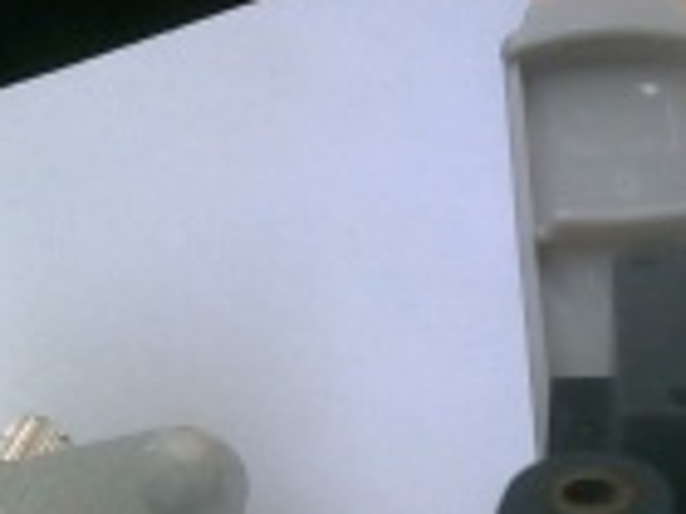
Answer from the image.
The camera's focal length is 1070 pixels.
The depth at the spot at pixel (134,403) is 29.2 cm.
Depth comparison of the spot at pixel (472,462) and the spot at pixel (374,222): the farther is the spot at pixel (374,222).
From where the picture was taken, the spot at pixel (453,36) is about 41.4 cm away.
